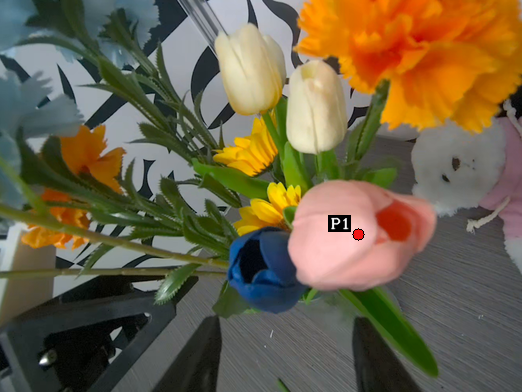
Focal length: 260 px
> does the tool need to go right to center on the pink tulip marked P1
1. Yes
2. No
1.
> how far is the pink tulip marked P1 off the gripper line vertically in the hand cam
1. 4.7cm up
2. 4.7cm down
1.
